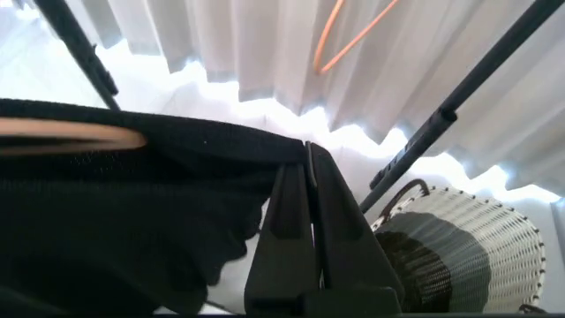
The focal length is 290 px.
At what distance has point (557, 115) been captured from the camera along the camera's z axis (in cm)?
96.7

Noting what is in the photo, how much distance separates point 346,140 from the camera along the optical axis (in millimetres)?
1255

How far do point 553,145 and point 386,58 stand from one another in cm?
73.3

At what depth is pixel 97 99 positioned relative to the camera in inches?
49.47

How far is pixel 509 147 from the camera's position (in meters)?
1.158

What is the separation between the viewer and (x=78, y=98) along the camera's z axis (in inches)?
49.26

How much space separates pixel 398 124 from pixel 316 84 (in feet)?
1.346

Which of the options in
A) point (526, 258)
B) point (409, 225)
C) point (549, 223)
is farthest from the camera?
point (549, 223)

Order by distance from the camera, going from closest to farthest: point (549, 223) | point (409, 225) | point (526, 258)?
1. point (526, 258)
2. point (409, 225)
3. point (549, 223)

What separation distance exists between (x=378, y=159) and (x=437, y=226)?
1.484ft

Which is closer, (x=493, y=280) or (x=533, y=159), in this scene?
(x=493, y=280)

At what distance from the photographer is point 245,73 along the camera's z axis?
133.7cm

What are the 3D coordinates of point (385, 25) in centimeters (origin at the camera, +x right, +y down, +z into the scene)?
(35.2, -43.6, 93.4)

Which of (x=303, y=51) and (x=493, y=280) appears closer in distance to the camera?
(x=493, y=280)

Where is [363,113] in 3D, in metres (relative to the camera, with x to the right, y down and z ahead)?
(0.381, -0.199, 1.287)

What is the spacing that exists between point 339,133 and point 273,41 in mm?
483

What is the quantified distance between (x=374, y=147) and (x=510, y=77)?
0.521 meters

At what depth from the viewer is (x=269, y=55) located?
123.8 centimetres

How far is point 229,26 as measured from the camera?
121.4cm

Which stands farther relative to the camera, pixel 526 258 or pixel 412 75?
pixel 412 75

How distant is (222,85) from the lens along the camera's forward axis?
4.446ft

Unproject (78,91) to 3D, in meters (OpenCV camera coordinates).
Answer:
(-0.903, -0.297, 1.275)

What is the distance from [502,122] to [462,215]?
564mm
